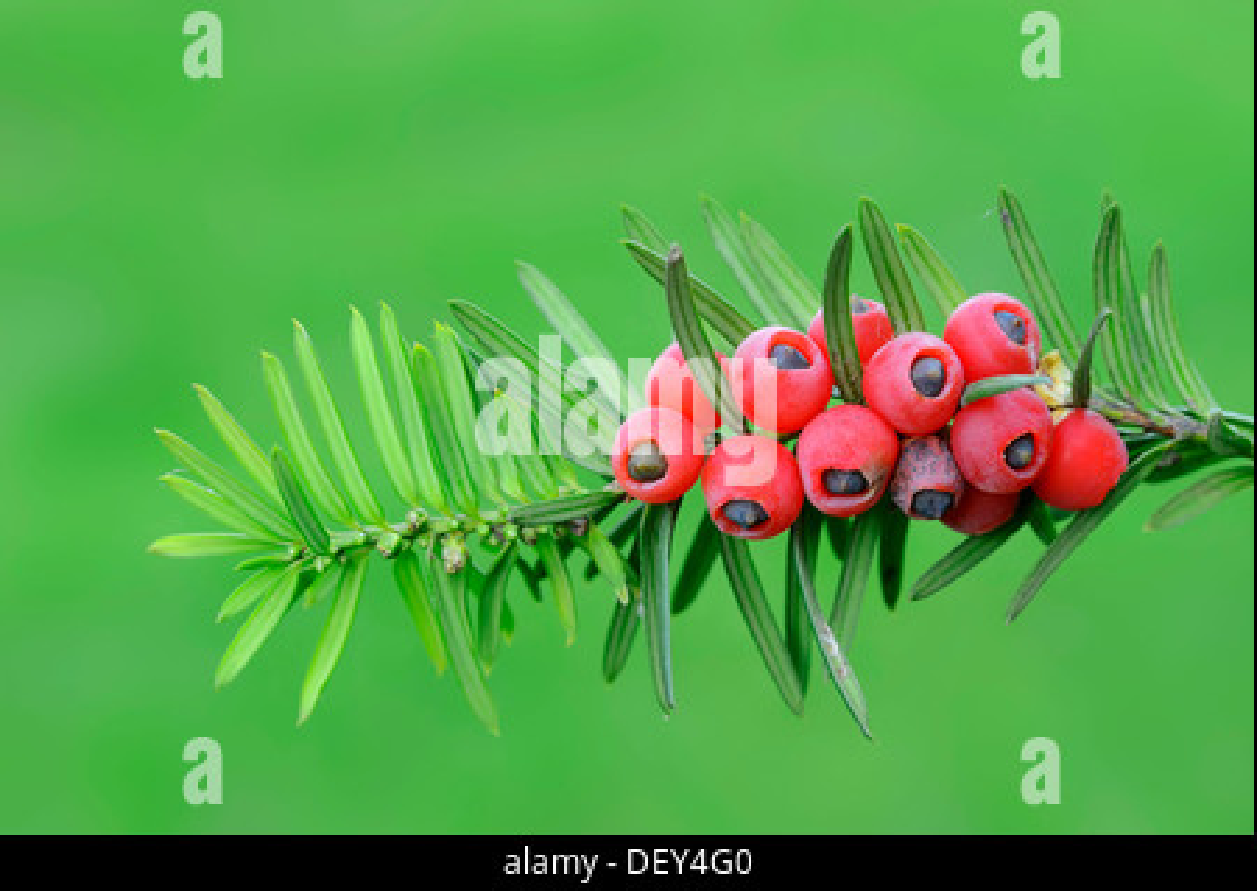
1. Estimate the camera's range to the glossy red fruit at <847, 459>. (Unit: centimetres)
about 21.0 cm
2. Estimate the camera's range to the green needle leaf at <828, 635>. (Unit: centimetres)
about 21.5 cm
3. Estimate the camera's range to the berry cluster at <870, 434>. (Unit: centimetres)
about 21.2 cm
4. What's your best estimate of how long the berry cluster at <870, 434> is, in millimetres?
about 48 mm
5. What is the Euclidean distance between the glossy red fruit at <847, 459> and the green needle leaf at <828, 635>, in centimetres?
about 1.8 cm
